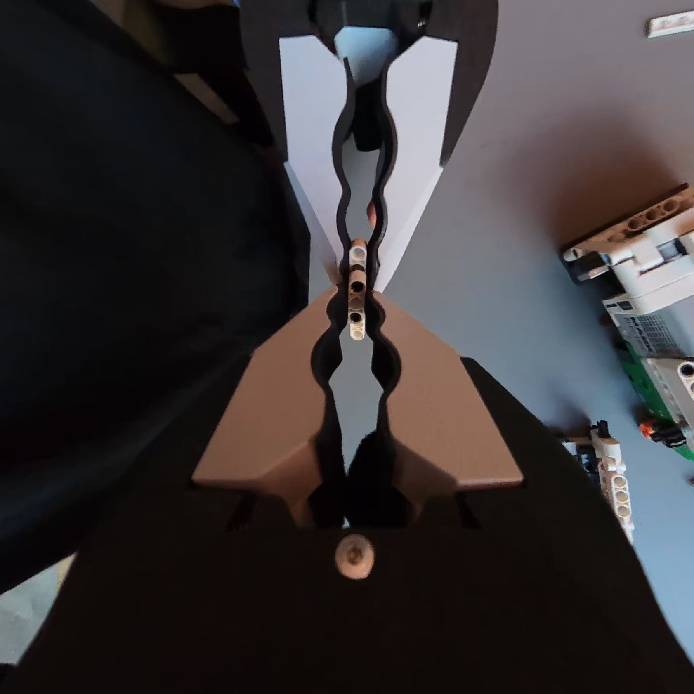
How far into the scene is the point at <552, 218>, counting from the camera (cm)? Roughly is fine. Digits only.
20
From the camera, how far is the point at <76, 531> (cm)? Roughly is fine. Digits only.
25
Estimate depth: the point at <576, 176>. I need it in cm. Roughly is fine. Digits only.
19
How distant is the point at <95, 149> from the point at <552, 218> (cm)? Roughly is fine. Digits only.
28
